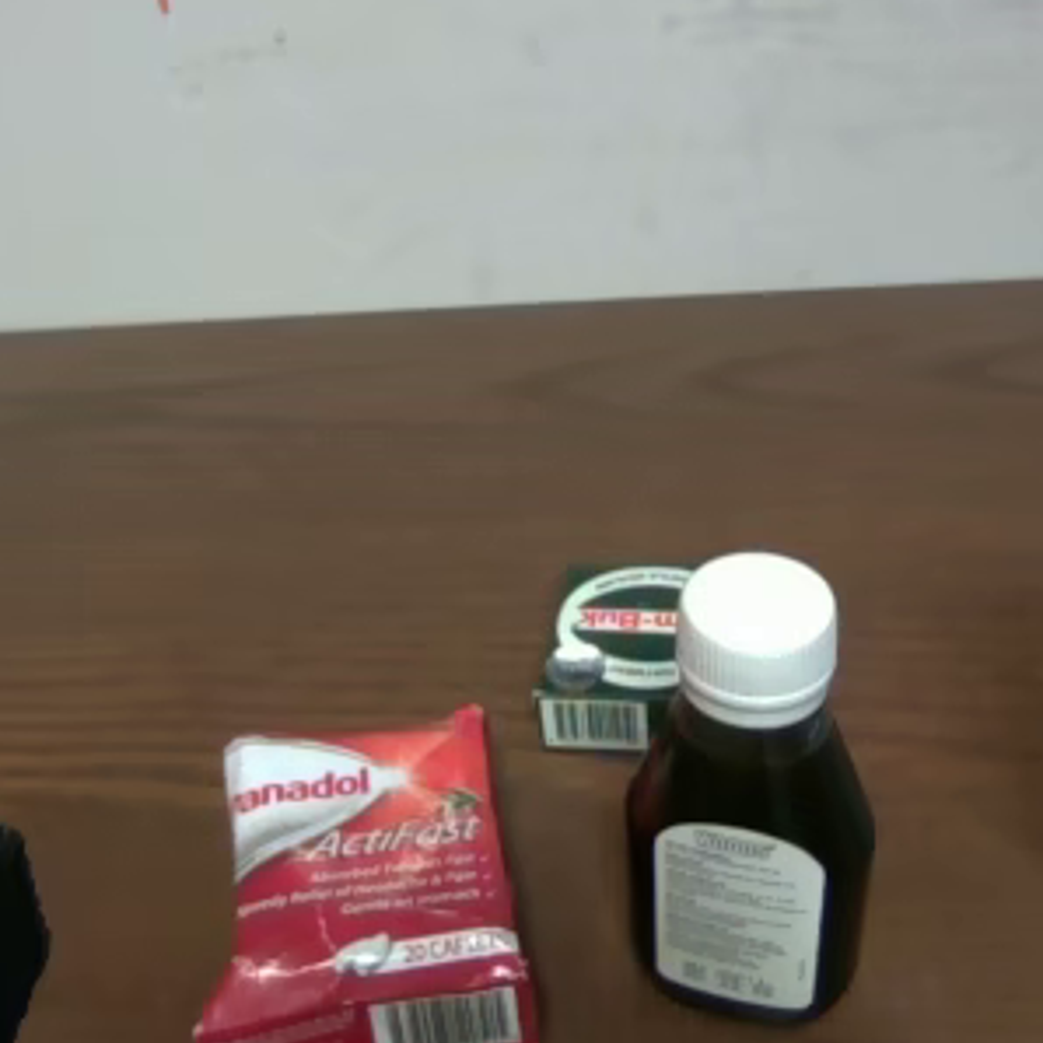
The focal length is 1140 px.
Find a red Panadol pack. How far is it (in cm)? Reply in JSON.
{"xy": [372, 992], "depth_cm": 23.6}
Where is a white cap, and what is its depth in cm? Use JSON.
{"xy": [754, 600], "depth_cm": 21.4}
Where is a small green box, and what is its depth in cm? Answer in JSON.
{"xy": [603, 694], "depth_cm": 32.5}
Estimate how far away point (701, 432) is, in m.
0.492
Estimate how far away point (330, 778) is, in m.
0.281
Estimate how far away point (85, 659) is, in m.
0.385
